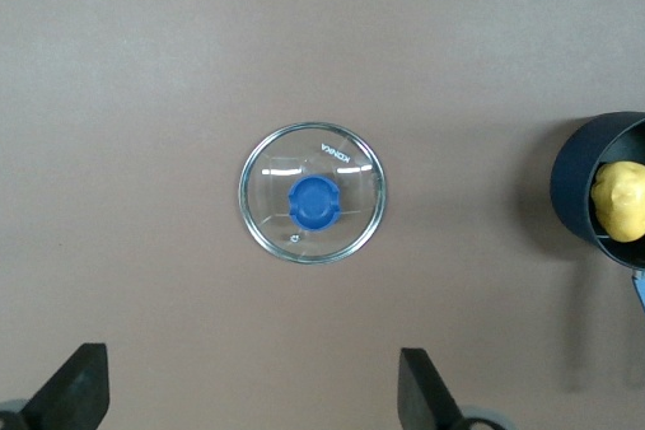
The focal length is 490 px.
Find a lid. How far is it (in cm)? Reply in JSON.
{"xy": [313, 192], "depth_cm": 52.3}
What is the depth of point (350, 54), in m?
0.559
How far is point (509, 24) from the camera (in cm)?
55.1
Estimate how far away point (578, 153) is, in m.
0.537
